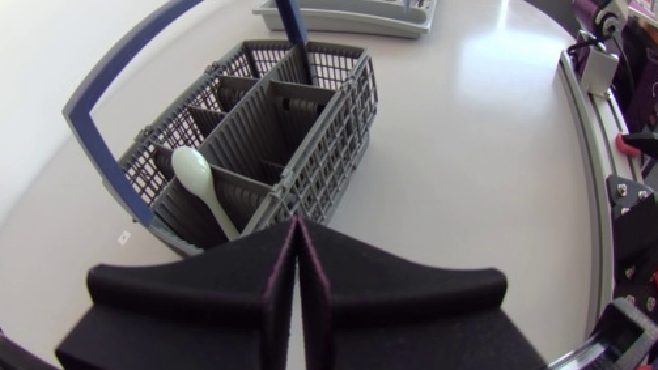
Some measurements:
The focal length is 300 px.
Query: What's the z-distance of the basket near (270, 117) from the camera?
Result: about 25.3 centimetres
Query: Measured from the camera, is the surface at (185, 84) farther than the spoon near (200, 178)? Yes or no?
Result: yes
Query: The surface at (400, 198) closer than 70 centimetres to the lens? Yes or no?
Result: yes
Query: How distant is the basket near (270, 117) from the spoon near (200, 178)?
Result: about 9.3 centimetres
